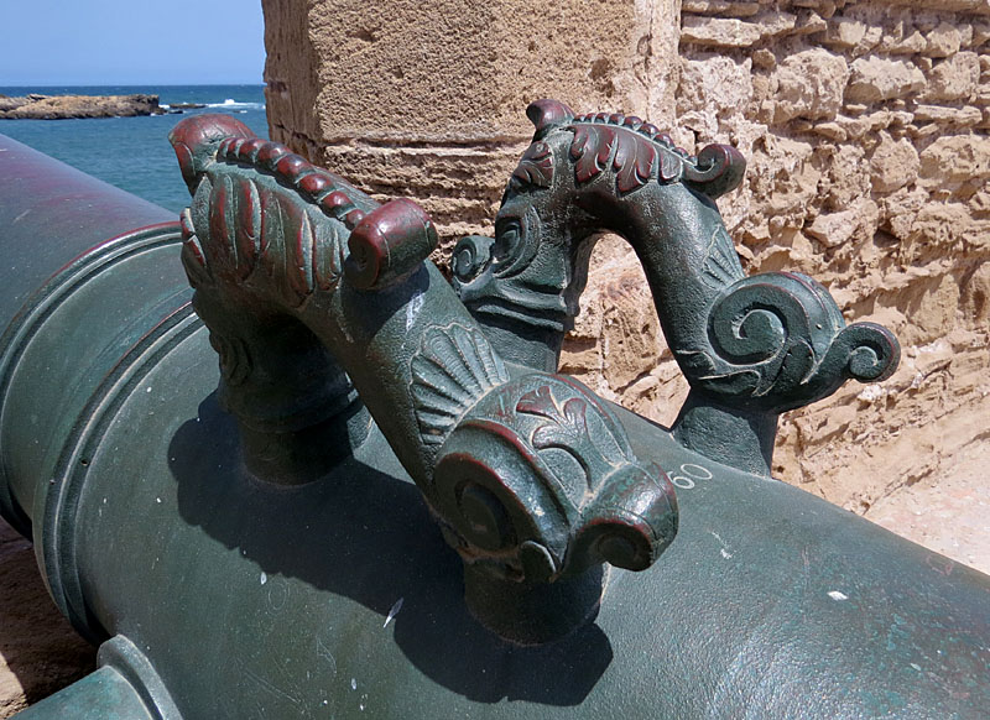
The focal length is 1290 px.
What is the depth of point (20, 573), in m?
2.023
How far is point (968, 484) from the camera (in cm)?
385.1
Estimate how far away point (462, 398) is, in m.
1.045
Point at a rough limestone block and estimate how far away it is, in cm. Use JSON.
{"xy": [882, 79], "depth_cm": 294.5}
